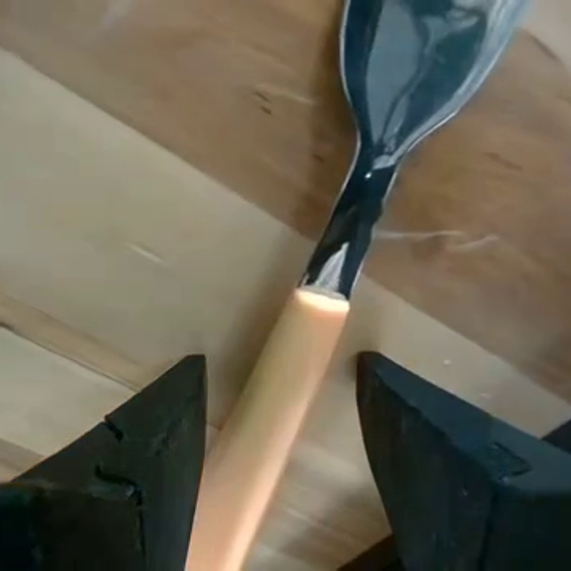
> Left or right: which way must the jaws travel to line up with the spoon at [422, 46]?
Right.
